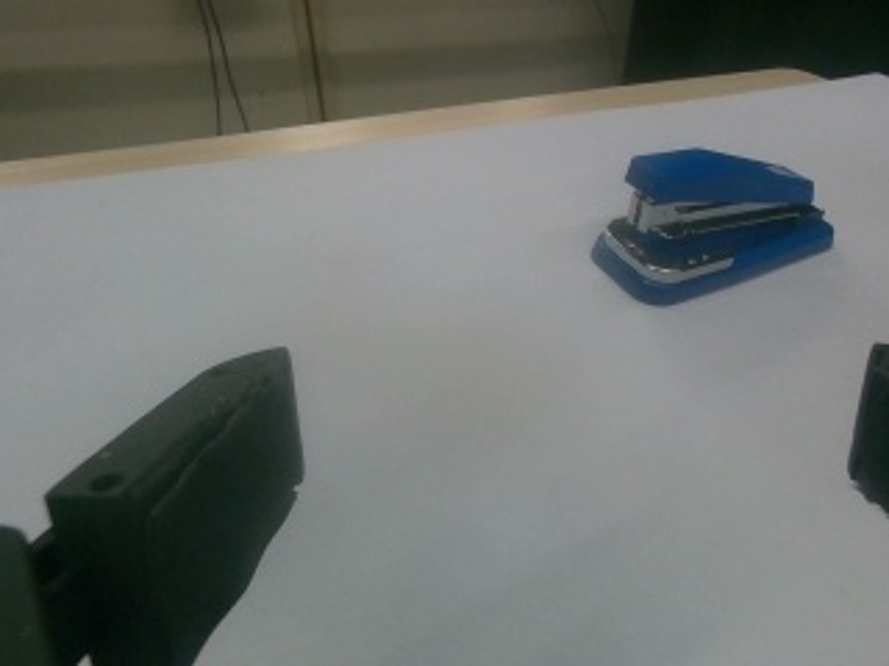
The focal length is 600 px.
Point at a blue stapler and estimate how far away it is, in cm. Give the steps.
Position in the image: (723, 220)
Opposite edges: (593, 250), (807, 179)
Apparent size = sqrt((807 - 593)**2 + (250 - 179)**2) = 225 px
Actual size ~ 11.7 cm
Distance = focal length * actual size / apparent size = 600 * 11.7 / 225 = 31.2 cm
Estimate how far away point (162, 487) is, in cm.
6.1
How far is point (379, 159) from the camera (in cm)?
38.5
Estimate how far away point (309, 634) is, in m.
0.158
